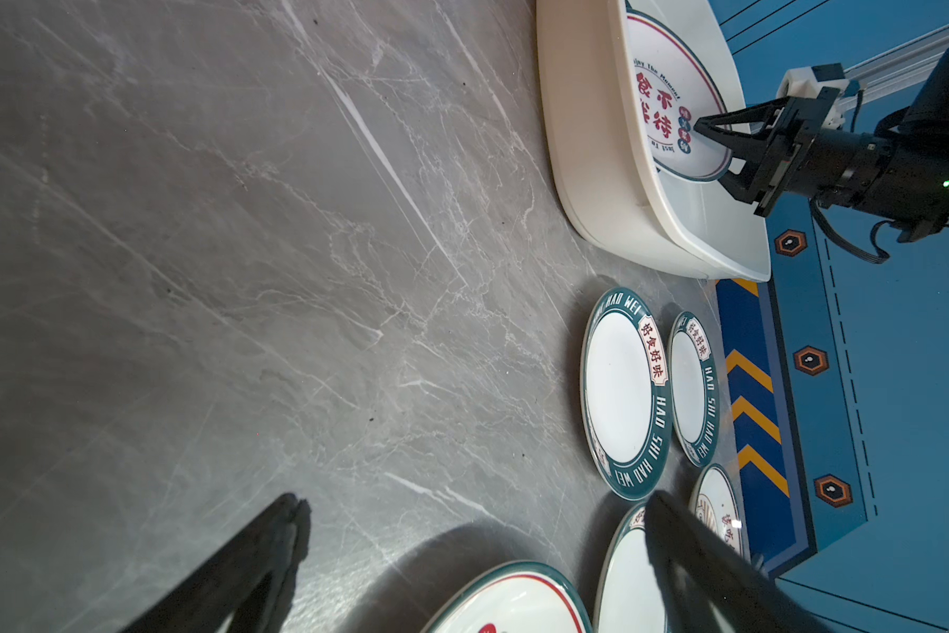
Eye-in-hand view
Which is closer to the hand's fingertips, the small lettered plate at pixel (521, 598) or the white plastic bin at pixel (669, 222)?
the small lettered plate
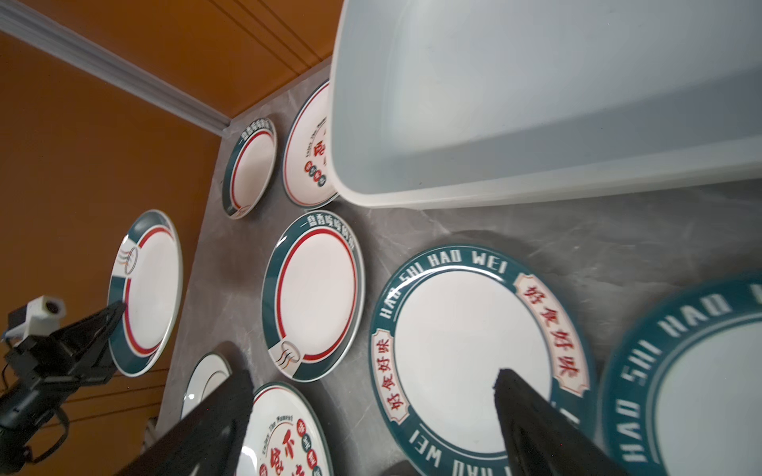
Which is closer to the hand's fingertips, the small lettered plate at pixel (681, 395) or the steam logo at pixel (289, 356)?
the small lettered plate
